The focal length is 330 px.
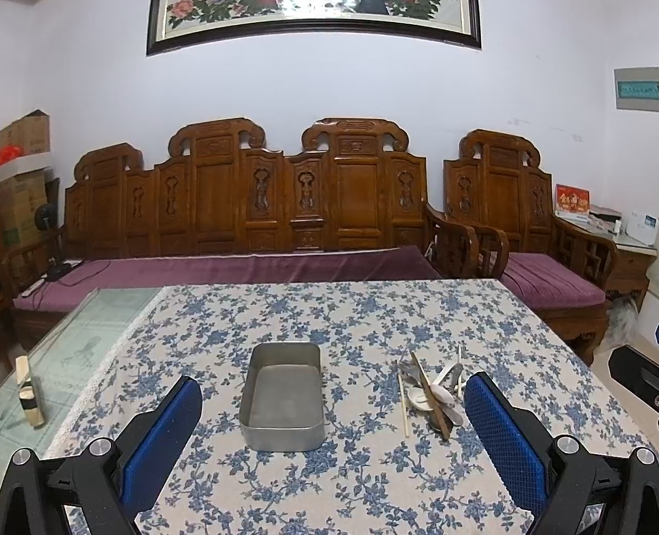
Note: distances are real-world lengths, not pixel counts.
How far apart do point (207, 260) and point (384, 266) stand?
81.6 centimetres

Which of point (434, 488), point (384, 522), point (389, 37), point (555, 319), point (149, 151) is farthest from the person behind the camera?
point (149, 151)

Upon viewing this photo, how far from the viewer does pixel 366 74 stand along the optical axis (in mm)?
1433

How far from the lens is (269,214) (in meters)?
1.561

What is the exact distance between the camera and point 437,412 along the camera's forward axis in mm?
455

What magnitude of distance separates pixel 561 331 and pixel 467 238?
24.65 inches

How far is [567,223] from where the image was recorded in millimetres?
1438

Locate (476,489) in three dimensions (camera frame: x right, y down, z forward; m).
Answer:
(0.200, 0.298, 0.331)

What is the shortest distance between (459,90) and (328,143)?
77.2 centimetres

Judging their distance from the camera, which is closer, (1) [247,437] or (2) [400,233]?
(1) [247,437]

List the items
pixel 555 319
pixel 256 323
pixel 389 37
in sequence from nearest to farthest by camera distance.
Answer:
pixel 256 323 < pixel 555 319 < pixel 389 37

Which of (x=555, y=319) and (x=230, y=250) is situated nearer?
(x=555, y=319)

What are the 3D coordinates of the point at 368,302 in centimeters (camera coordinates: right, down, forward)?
(10.2, 9.2, 84.1)

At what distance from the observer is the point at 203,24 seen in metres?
1.279

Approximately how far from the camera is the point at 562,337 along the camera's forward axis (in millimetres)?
1110

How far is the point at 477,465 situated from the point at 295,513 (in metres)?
0.265

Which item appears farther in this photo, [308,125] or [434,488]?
[308,125]

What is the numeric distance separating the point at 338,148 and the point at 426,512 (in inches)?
59.46

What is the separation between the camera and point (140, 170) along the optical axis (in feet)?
4.957

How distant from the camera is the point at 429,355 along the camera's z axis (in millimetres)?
627

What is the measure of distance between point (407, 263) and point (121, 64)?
6.377 ft

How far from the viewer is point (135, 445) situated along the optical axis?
0.068 meters

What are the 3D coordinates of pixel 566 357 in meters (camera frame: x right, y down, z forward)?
(0.542, 0.197, 0.579)
